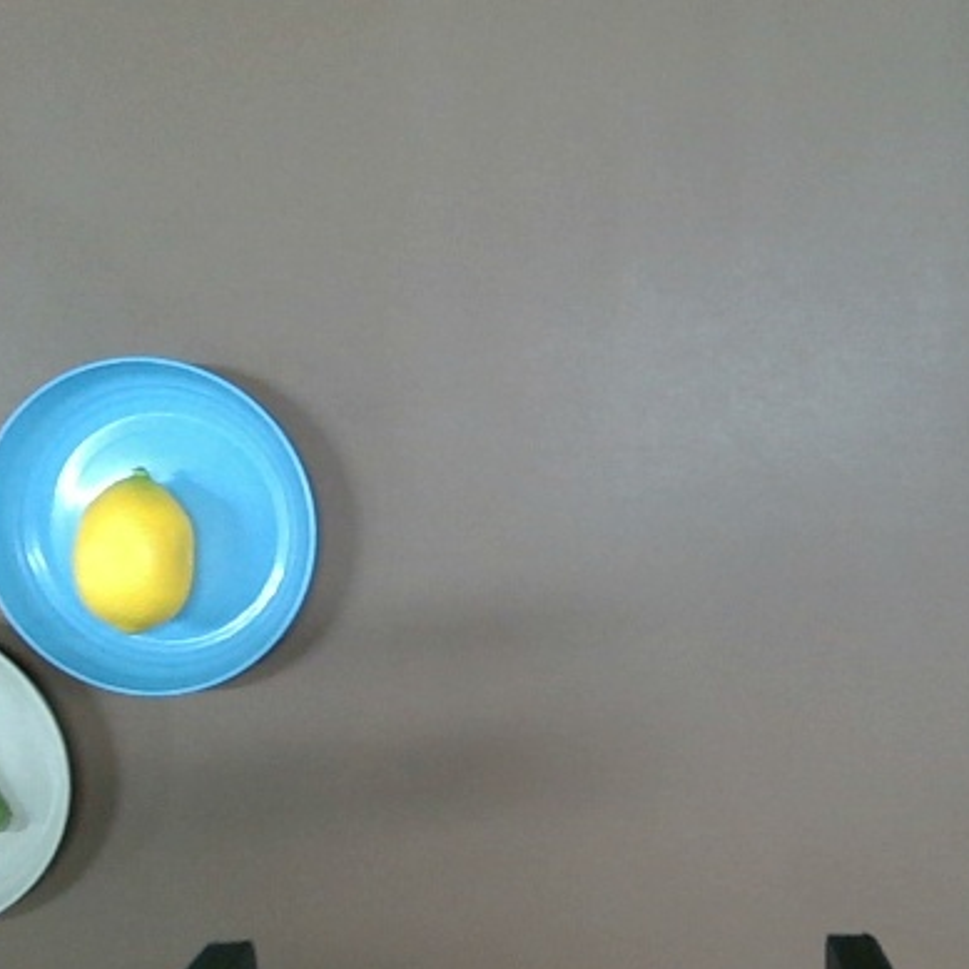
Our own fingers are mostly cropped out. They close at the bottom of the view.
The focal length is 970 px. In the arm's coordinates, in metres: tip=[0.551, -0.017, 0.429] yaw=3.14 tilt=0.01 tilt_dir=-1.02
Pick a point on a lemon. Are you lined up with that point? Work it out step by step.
Lemon: pixel (135, 534)
Spot straight below the gripper: (588, 620)
Offset right in the picture ≈ -0.244 m
Offset up in the picture ≈ 0.059 m
Picture right, in the arm's axes = (cos(yaw), sin(yaw)) = (cos(3.14), sin(3.14)) = (-1.000, 0.002)
Picture up, in the arm's axes = (-sin(yaw), cos(yaw)) = (-0.002, -1.000)
Move = offset right × picture right + offset up × picture up = -0.244 × (-1.000, 0.002) + 0.059 × (-0.002, -1.000) = (0.244, -0.059) m
Target = tip + move = (0.551, -0.017) + (0.244, -0.059) = (0.795, -0.076) m
Distance to move = √(0.244² + (-0.059)²) = 0.251 m
Lined up (within 0.02 m)? 0.251 ≥ 0.02, so no
